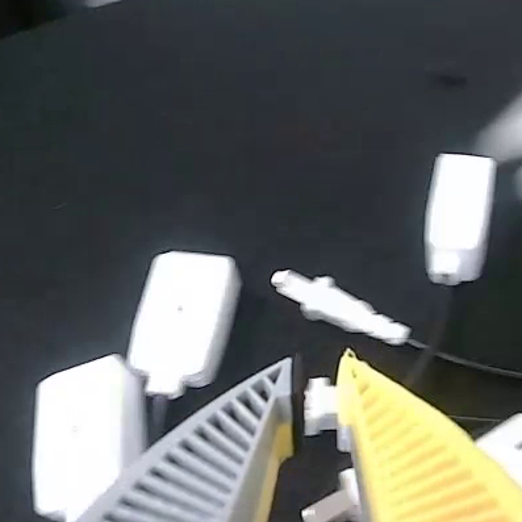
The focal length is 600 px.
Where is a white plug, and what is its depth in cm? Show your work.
Pixel: (459, 209)
Edges: (448, 284), (466, 155)
Span in the image = √((466 - 448)² + (284 - 155)²) = 130 px
Actual span ≈ 5.9 cm
Distance from the camera = focal length · actual span / span in the image = 600 · 5.9 / 130 = 27.2 cm
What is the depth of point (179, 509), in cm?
8.6
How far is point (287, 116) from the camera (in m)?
0.335
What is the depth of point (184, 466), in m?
0.096
